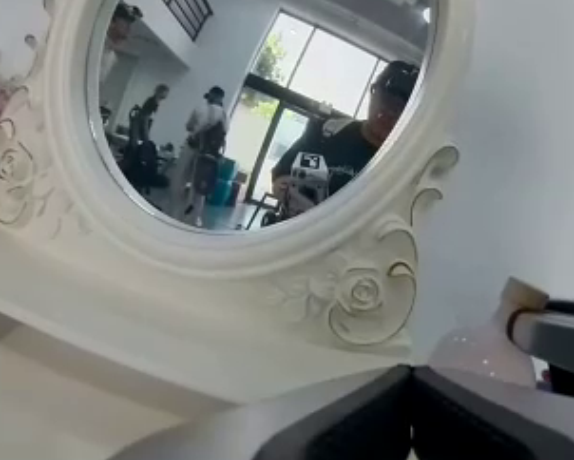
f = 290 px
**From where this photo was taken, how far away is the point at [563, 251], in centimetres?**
Around 37.7 cm.

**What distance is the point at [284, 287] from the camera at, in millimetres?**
Around 375 mm.

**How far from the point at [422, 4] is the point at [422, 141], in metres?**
Around 0.206 m.

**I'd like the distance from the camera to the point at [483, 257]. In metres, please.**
Around 0.382 m.

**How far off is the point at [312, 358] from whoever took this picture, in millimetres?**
Around 360 mm.

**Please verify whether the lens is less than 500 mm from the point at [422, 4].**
Yes.

